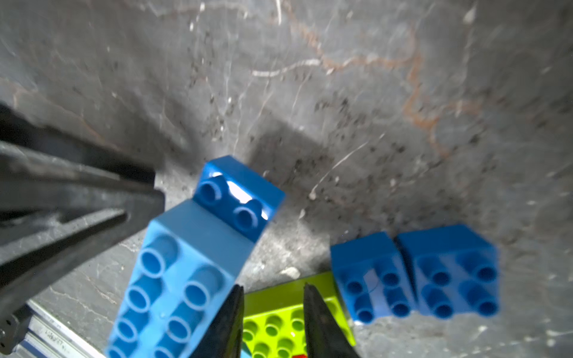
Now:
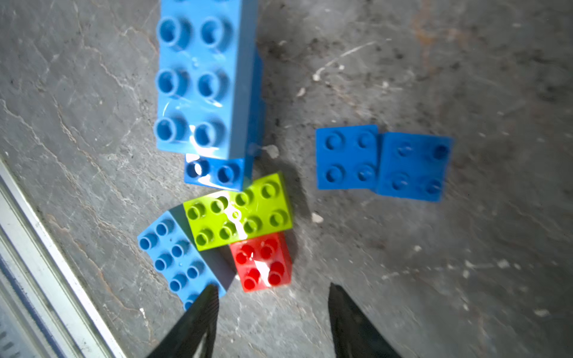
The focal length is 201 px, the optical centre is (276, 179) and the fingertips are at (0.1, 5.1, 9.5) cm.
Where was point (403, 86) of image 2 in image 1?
[415, 178]
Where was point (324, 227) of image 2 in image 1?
[371, 328]
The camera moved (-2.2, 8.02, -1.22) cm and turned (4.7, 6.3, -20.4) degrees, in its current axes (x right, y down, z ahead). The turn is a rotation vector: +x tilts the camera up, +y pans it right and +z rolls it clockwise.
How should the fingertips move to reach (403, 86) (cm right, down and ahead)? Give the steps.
Same point in image 1: (415, 178)
Lens distortion: small
With the camera's turn undone = (415, 178) rotated by (-4.7, -6.3, 20.4) degrees = (376, 236)
Shift in y = 236 - 86 = 150 px
Pixels from centre = 236 - 179 = 57 px
Depth = (focal length × move down - pixels from centre × move ahead) / shift = (201 × 8.02 - 57 × (-1.22)) / 150 = (1612.02 - (-69.54)) / 150 = 1681.56 / 150 = 11.2 cm
Right of the camera ≈ 7.1 cm
Down from the camera ≈ -4.9 cm
From the fingertips = (right, down, depth) - fingertips = (7.1, -4.9, 11.2) - (0.1, 5.1, 9.5) = (7.0, -10.0, 1.7) cm
Is that point where the fingertips would close? no
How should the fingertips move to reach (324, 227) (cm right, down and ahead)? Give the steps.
Same point in image 1: (371, 328)
Lens distortion: small
With the camera's turn undone = (371, 328) rotated by (-4.7, -6.3, 20.4) degrees = (289, 371)
Shift in y = 371 - 227 = 144 px
Pixels from centre = 371 - 179 = 192 px
Depth = (focal length × move down - pixels from centre × move ahead) / shift = (201 × 8.02 - 192 × (-1.22)) / 144 = (1612.02 - (-234.24)) / 144 = 1846.26 / 144 = 12.8 cm
Right of the camera ≈ 3.0 cm
Down from the camera ≈ 2.8 cm
From the fingertips = (right, down, depth) - fingertips = (3.0, 2.8, 12.8) - (0.1, 5.1, 9.5) = (2.9, -2.3, 3.3) cm
Is that point where the fingertips would close? no
